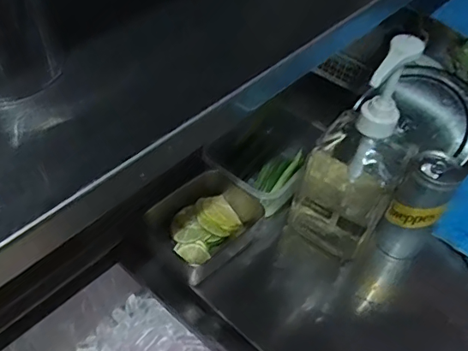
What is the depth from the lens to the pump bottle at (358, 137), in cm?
57.4
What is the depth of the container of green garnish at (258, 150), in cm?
72.8
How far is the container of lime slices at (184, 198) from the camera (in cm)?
64.3
